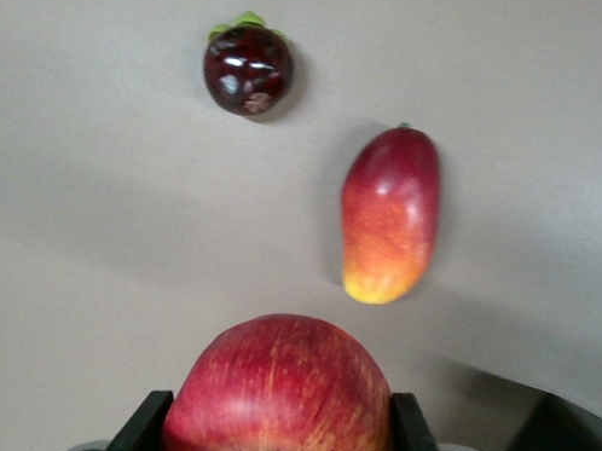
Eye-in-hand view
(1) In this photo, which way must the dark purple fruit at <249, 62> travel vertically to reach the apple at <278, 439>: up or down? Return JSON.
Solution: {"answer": "down"}
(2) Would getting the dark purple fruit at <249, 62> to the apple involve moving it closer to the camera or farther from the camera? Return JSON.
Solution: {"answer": "closer"}
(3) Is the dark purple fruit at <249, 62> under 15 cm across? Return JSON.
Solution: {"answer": true}
